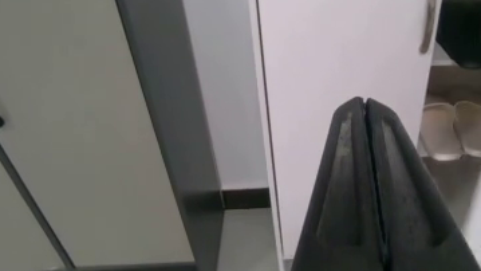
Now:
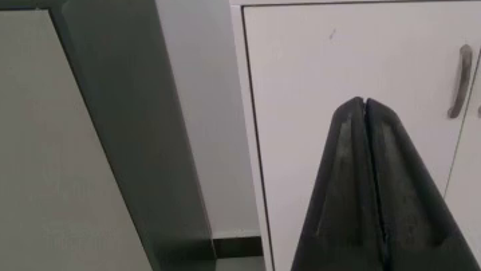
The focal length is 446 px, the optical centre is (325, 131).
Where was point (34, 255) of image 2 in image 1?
[76, 178]
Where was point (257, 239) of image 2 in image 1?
[265, 190]
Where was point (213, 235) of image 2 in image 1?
[222, 187]
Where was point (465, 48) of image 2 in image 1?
out of view
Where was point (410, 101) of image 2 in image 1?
[388, 38]
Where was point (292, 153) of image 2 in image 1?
[293, 84]
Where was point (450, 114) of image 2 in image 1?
[421, 50]
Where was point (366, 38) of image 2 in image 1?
out of view
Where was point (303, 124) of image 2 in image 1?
[301, 57]
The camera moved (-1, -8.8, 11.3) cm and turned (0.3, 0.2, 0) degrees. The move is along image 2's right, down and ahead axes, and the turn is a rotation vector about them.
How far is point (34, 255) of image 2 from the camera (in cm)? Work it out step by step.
Match in image 1: (76, 178)
Lens distortion: small
With the camera's turn undone = (76, 178) rotated by (-0.3, -0.2, 0) degrees = (74, 180)
Shift in y = 180 - 255 = -75 px
Pixels from centre = 180 - 131 = 49 px
Depth = (focal length * move down - pixels from centre * move ahead) / shift = (446 * (-8.8) - 49 * 11.3) / (-75) = (-3924.8 - 553.7) / (-75) = -4478.5 / (-75) = 59.7 cm
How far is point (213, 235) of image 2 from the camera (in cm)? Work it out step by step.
Match in image 1: (222, 187)
Lens distortion: small
With the camera's turn undone = (222, 187) rotated by (-0.3, -0.2, 0) degrees = (220, 189)
Shift in y = 189 - 235 = -46 px
Pixels from centre = 189 - 131 = 58 px
Depth = (focal length * move down - pixels from centre * move ahead) / shift = (446 * (-8.8) - 58 * 11.3) / (-46) = (-3924.8 - 655.4) / (-46) = -4580.2 / (-46) = 99.6 cm
